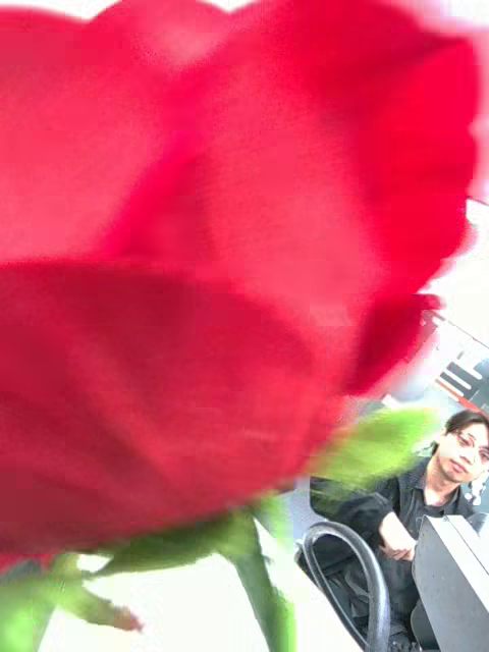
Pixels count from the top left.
Q1. Is the point at (466, 386) less than 12 m away from where the picture was taken? Yes or no?
A1. yes

